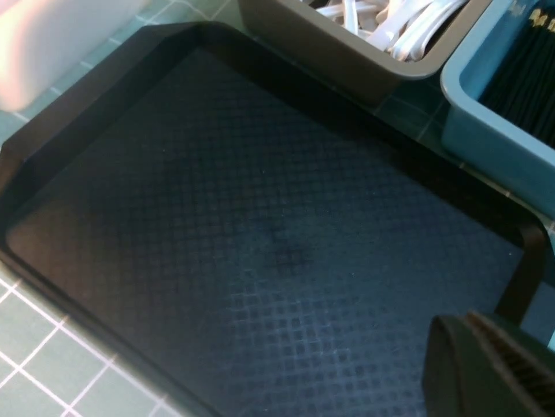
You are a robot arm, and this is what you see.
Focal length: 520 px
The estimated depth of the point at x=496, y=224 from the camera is 47.2 cm.
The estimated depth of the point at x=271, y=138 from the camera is 48.3 cm.
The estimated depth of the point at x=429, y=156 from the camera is 48.6 cm.
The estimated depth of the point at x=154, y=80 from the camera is 49.0 cm.
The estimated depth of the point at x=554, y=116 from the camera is 52.1 cm.
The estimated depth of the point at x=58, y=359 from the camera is 37.7 cm.
